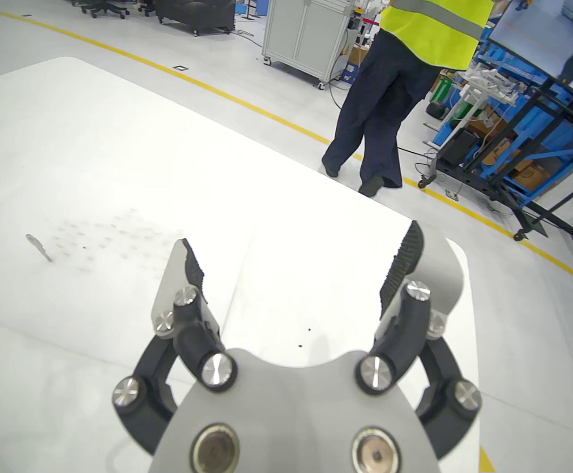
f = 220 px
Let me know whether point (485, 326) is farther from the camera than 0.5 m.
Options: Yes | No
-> Yes
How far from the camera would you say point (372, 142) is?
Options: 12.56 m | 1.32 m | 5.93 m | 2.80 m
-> 1.32 m
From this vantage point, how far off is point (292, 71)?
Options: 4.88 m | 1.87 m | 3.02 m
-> 3.02 m
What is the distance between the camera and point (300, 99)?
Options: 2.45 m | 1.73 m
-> 2.45 m
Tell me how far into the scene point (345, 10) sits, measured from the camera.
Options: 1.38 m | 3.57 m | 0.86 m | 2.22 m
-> 2.22 m
